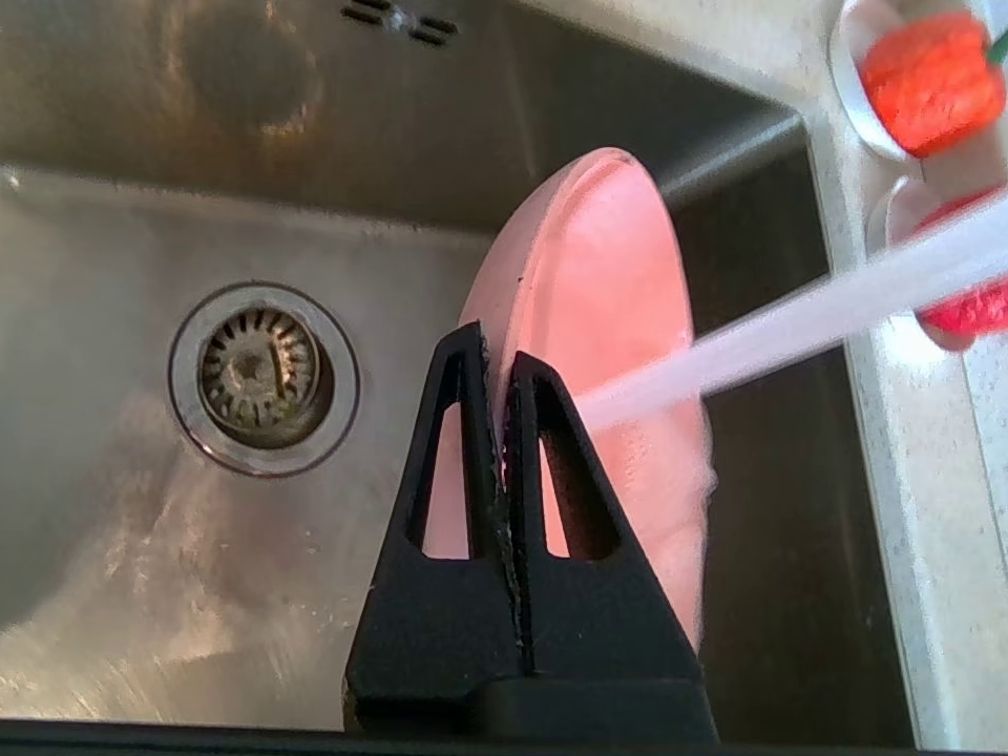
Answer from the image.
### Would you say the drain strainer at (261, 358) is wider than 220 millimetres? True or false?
False.

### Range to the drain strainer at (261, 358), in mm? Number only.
407

